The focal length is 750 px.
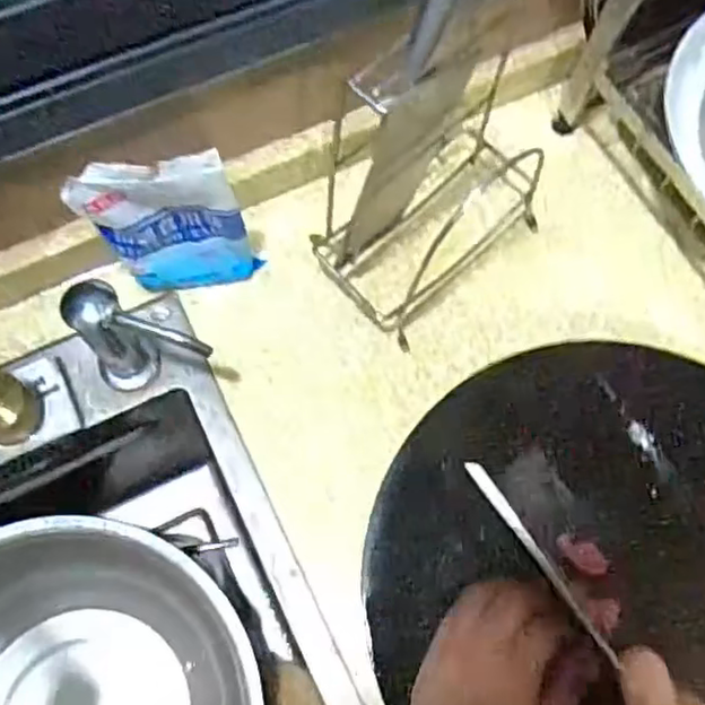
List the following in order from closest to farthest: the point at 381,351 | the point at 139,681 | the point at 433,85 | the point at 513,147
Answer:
the point at 433,85, the point at 381,351, the point at 513,147, the point at 139,681

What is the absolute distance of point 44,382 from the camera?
56.5 cm

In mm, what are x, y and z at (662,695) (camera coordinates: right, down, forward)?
(161, 177, 390)

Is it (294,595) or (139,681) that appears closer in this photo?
(294,595)

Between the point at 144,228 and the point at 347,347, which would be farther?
the point at 347,347

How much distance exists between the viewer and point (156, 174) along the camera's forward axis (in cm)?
47.7

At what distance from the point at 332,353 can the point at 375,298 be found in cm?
5.6

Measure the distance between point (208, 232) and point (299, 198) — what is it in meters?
0.100

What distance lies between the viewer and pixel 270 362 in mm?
591

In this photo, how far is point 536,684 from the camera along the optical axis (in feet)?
1.402

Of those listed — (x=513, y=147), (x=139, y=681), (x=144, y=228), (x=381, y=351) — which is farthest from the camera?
(x=139, y=681)

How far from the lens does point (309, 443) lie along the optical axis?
579mm

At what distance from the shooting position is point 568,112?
65.6 centimetres

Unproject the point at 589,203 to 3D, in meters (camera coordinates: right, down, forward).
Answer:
(0.202, -0.127, 0.644)

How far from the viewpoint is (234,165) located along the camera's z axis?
58.8 centimetres

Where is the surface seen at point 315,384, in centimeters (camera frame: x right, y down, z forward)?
(-2.9, 2.5, 59.1)

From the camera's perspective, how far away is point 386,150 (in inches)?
17.77

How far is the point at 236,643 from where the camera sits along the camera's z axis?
0.619 meters

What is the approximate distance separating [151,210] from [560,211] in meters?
0.338

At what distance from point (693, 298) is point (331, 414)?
0.314m

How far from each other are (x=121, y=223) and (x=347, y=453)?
23.5 cm

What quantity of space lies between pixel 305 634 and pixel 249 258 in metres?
0.285

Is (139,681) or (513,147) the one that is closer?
(513,147)
